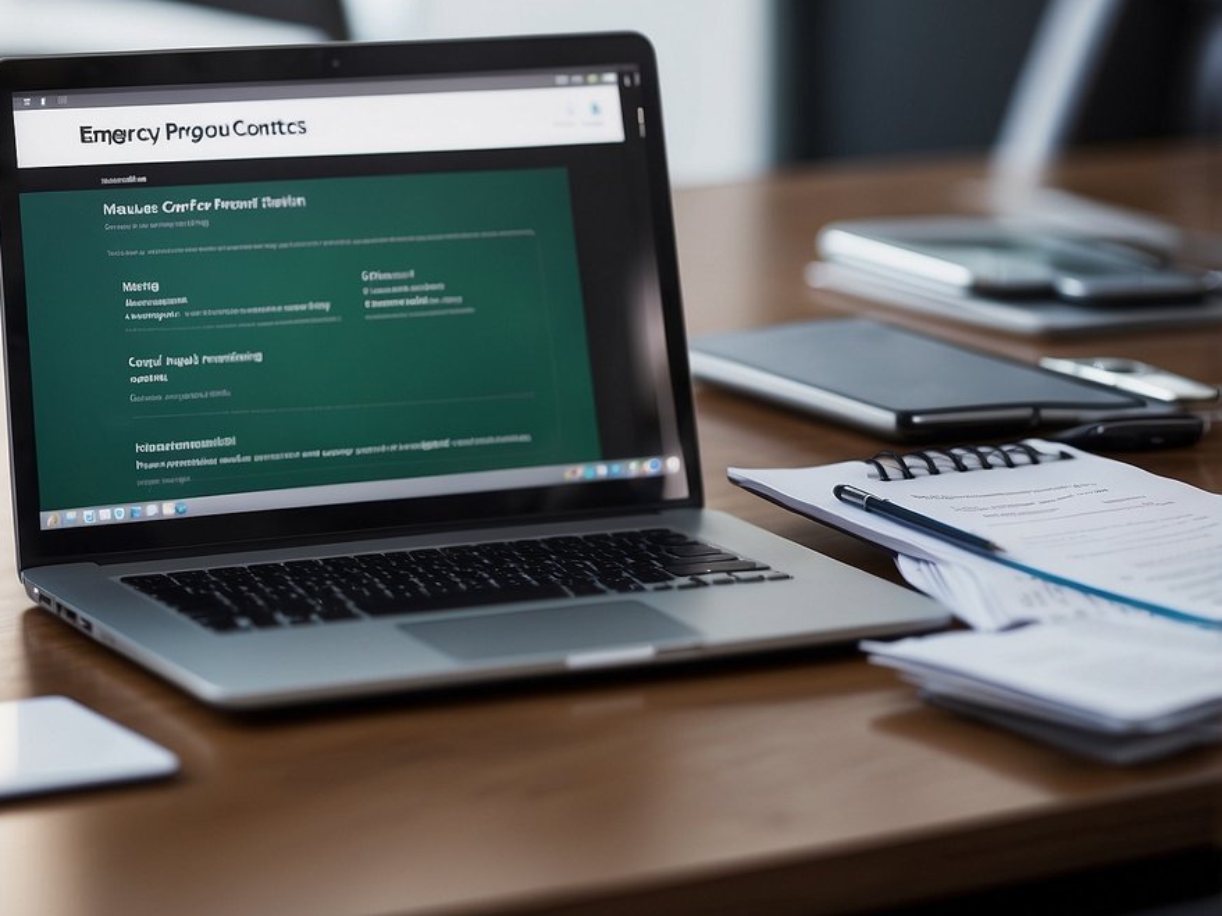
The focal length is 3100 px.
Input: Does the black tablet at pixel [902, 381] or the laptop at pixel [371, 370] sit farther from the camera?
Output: black tablet
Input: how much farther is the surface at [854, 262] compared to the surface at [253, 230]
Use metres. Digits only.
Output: 0.61
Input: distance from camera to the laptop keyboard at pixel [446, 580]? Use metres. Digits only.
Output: 1.27
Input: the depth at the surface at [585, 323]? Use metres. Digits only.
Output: 1.39
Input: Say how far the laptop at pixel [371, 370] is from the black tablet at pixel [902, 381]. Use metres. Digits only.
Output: 0.35
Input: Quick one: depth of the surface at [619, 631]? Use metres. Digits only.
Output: 1.22
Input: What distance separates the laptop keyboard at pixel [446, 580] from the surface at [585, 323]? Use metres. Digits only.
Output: 0.17
